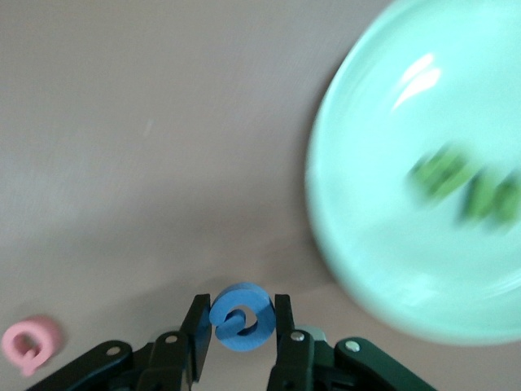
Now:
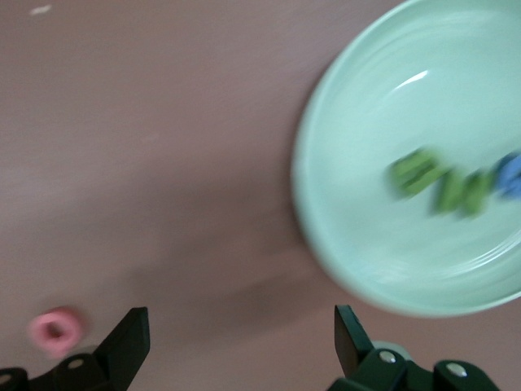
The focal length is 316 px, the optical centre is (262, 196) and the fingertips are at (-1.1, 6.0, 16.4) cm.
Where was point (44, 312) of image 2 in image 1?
[20, 320]
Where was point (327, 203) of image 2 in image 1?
[344, 210]
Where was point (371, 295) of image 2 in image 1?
[398, 315]
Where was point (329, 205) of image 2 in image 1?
[346, 213]
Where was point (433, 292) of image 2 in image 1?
[466, 314]
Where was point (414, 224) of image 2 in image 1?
[440, 235]
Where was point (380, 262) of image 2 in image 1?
[405, 278]
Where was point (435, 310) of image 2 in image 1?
[472, 335]
